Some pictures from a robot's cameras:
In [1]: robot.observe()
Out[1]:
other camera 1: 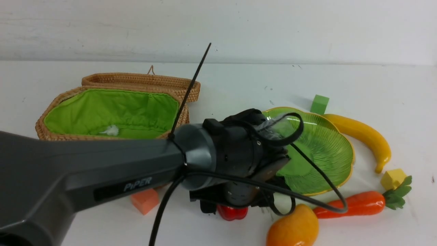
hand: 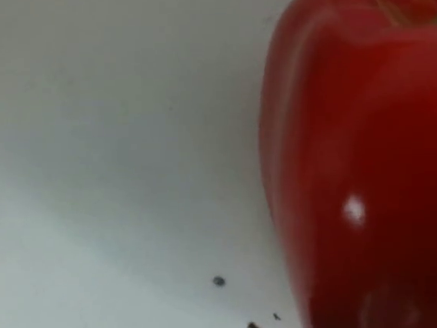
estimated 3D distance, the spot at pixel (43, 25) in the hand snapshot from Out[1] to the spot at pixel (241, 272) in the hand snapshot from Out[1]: 0.074 m.
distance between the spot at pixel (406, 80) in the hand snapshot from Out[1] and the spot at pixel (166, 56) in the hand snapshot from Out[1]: 0.087 m.
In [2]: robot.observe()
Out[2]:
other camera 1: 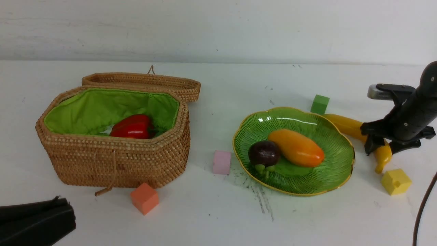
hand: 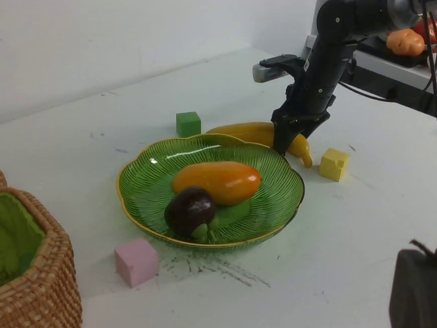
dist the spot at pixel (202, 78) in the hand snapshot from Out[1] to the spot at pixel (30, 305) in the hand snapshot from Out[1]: 0.067 m.
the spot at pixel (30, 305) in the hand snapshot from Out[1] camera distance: 0.160 m.
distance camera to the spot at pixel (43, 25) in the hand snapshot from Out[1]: 0.162 m.
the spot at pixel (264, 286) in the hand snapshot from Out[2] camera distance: 0.504 m.
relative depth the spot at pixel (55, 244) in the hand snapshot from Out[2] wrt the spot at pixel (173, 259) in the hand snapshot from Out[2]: -0.140 m.
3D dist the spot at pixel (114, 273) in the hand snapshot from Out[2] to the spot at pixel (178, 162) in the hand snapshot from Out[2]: 0.208 m.
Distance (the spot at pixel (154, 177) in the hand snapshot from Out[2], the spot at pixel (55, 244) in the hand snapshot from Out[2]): 0.262 m.
